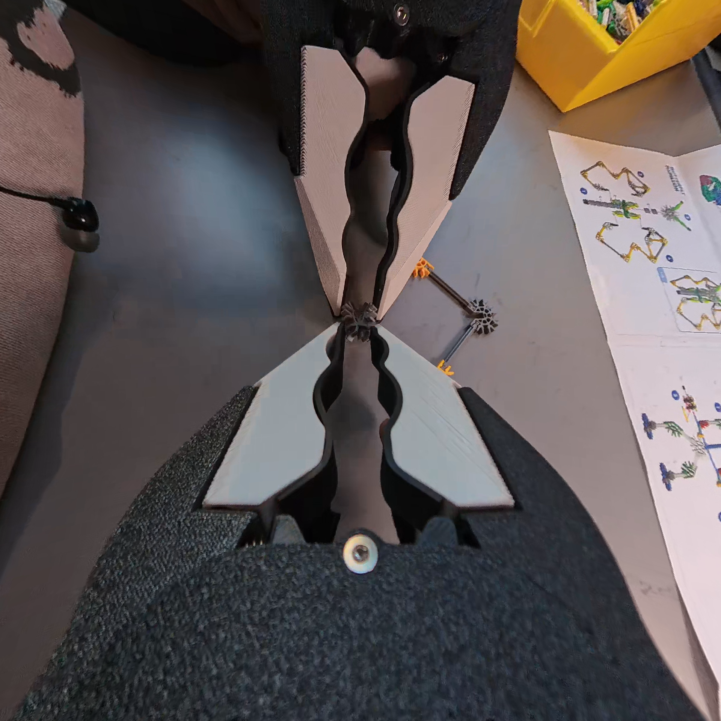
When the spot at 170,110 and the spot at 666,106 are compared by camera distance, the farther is the spot at 666,106.
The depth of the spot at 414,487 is 7 cm.
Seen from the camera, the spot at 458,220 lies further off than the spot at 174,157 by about 4 cm.
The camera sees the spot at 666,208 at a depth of 26 cm.
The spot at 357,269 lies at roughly 18 cm from the camera.
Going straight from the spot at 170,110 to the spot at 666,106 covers 46 cm.
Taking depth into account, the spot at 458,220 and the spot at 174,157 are 18 cm apart.
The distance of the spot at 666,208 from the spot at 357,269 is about 29 cm.
